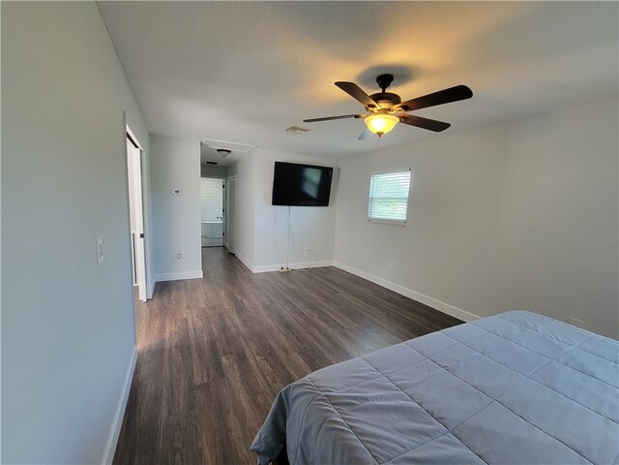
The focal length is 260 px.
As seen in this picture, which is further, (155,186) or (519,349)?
(155,186)

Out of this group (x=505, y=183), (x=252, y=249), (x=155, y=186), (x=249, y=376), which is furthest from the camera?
(x=252, y=249)

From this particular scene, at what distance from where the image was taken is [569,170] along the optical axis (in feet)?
8.06

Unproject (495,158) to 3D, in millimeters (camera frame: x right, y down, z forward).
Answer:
(2167, -861, 3008)

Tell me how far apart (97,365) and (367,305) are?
3.14 m

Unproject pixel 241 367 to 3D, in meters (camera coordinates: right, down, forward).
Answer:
(-0.60, 1.18, 2.26)

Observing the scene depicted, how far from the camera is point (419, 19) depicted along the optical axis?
1.36 metres

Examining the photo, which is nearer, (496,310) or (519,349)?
(519,349)

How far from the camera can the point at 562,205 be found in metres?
2.50

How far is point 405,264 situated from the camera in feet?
13.5

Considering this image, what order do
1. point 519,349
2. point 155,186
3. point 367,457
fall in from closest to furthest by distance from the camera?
point 367,457 < point 519,349 < point 155,186

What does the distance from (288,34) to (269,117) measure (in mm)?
1497

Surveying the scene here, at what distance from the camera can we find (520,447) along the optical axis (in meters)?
0.86

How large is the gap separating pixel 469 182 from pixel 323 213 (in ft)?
9.87

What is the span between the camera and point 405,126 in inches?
124

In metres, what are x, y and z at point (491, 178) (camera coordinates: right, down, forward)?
(2.15, -0.63, 3.05)

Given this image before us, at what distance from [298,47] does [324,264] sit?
4705 millimetres

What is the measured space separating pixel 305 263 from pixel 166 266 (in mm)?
2669

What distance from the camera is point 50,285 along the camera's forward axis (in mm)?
843

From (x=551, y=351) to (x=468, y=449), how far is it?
3.28ft

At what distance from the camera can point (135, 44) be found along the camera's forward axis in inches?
65.3

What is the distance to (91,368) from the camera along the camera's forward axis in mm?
1197

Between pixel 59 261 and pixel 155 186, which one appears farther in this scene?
pixel 155 186
